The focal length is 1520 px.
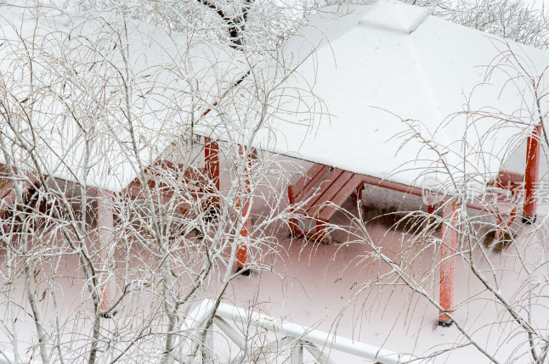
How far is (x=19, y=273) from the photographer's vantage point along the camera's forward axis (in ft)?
30.5

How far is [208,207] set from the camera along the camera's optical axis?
365 inches

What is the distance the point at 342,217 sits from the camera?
20344mm

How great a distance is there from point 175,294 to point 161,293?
0.47 metres

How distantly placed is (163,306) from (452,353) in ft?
22.9

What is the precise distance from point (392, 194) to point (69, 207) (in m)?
13.3

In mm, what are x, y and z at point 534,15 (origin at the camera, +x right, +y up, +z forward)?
(4388, 2806, 25593)

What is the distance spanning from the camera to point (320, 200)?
744 inches

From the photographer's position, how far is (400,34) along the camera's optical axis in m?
16.6

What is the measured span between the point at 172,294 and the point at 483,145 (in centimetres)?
697

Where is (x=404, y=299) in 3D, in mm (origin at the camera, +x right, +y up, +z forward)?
(1435, -1290, 16684)

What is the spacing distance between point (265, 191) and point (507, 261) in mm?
4320

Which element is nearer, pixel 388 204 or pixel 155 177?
pixel 155 177

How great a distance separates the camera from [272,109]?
15.3 m

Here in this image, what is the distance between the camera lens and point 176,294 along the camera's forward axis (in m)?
8.96

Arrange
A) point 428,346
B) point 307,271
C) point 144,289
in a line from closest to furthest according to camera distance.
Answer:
point 144,289 → point 428,346 → point 307,271

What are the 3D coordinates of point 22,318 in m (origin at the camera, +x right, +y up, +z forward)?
(-2.75, -1.49, 16.56)

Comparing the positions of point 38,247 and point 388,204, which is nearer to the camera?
point 38,247

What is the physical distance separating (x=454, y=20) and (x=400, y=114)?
30.7 feet

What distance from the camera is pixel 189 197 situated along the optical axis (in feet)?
28.5

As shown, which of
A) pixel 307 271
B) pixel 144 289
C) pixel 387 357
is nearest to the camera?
pixel 144 289

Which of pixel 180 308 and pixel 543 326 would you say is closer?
pixel 180 308

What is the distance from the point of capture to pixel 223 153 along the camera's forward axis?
378 inches
